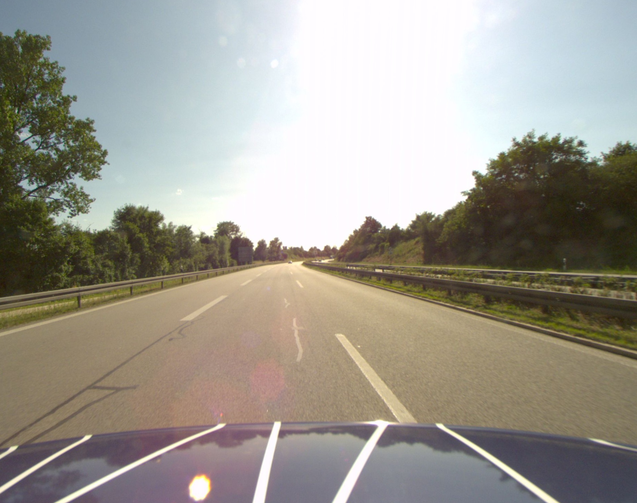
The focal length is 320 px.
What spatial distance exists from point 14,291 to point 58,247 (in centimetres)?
571

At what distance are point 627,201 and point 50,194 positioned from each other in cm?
6478

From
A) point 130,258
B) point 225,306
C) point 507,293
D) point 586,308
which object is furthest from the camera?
point 130,258

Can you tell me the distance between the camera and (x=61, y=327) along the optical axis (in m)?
7.58

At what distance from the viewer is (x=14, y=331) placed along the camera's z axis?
7.17 m

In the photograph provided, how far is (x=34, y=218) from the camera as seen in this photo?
28.1 m

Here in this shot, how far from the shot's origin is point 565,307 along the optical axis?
6808 millimetres

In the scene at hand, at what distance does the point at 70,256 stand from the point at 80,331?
106ft

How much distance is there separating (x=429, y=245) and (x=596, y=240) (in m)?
30.3

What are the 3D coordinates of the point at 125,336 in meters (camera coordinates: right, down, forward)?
(-4.43, 1.95, 6.58)

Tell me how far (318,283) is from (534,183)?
28.0m

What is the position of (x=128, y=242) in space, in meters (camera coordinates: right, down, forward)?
(-29.81, -1.37, 45.60)

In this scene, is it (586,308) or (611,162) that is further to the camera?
(611,162)

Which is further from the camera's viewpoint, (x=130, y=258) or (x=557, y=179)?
(x=130, y=258)

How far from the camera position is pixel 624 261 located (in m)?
25.4

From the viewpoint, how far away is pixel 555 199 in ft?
112

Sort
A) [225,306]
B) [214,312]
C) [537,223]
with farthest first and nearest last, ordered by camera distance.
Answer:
1. [537,223]
2. [225,306]
3. [214,312]

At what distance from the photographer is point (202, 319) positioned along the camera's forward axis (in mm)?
8708

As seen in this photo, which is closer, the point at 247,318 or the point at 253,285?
the point at 247,318

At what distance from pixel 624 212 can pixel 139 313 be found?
36583mm

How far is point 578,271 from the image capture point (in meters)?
23.6

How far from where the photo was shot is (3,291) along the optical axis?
25.3 metres

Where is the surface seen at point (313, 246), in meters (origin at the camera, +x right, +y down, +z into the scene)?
(-1.55, -0.91, 62.53)
